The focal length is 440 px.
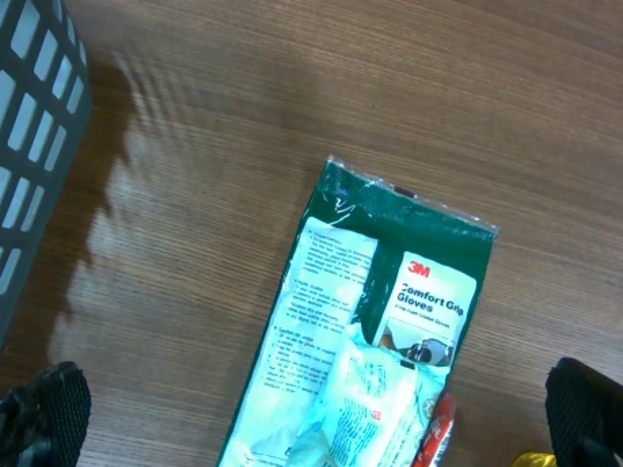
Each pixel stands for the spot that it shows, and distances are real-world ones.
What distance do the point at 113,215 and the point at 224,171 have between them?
0.264 feet

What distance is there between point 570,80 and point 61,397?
406mm

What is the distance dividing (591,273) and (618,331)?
0.160ft

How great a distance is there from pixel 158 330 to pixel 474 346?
222mm

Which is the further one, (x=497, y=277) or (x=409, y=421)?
(x=497, y=277)

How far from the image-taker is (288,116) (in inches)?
12.71

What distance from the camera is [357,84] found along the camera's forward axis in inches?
13.07

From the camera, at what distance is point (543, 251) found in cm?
33.3

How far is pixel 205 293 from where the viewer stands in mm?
301

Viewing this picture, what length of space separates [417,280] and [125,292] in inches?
7.75

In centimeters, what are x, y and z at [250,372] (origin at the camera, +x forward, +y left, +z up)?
(28.8, 4.0, -9.0)

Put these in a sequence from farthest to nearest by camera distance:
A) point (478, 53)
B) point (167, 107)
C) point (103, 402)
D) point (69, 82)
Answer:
1. point (478, 53)
2. point (167, 107)
3. point (103, 402)
4. point (69, 82)

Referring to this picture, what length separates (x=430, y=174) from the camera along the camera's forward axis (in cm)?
33.0

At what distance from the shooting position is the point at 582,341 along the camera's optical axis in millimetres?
328

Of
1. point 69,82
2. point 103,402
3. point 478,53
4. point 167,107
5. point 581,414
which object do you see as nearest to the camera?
point 581,414

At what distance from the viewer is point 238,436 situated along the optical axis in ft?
0.907

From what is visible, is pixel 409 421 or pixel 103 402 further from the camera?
pixel 103 402

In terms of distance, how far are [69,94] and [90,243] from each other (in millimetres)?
99

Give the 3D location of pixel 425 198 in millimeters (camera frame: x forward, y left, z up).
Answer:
(327, -85, 26)

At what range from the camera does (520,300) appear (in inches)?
12.85

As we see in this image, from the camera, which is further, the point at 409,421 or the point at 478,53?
the point at 478,53

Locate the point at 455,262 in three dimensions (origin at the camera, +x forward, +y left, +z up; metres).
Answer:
(0.312, -0.102, -0.021)

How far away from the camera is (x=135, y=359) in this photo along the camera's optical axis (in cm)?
29.1
